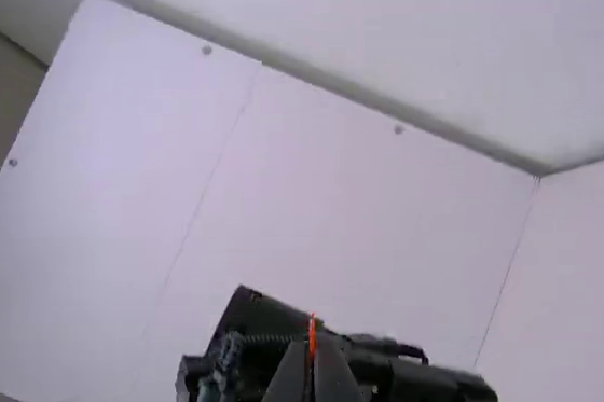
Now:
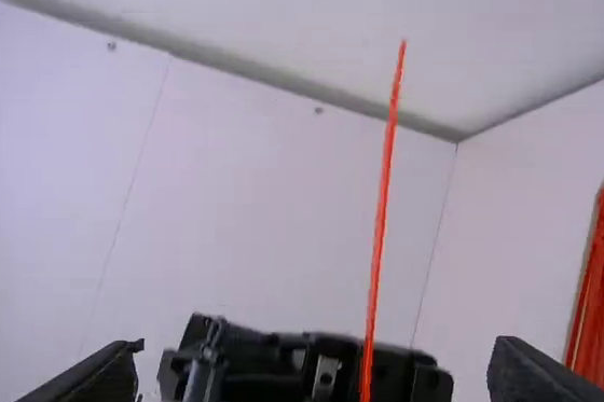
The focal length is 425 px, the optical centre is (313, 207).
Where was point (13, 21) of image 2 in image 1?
[123, 21]
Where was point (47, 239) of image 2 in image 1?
[126, 226]
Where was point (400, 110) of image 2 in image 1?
[483, 138]
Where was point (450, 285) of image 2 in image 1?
[519, 325]
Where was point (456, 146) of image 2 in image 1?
[539, 180]
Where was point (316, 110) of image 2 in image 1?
[396, 129]
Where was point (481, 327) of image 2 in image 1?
[554, 376]
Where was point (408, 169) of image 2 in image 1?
[484, 199]
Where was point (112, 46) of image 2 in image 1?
[207, 51]
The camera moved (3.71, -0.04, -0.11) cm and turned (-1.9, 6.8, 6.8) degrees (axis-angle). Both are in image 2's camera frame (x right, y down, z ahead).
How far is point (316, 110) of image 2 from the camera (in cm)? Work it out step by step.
Same point in image 1: (396, 129)
Lens distortion: small
With the camera's turn undone = (396, 129) rotated by (1.9, -6.8, -6.8) degrees = (335, 109)
Disparity in x = 335 − 316 = 19 px
Pixels from centre = 335 − 313 = 22 px
Depth = (focal length × move right − pixels from centre × move ahead) ÷ disparity = (425 × 3.71 − 22 × (-0.11)) ÷ 19 = (1576.75 − (-2.42)) ÷ 19 = 1579.17 ÷ 19 = 83.1 cm
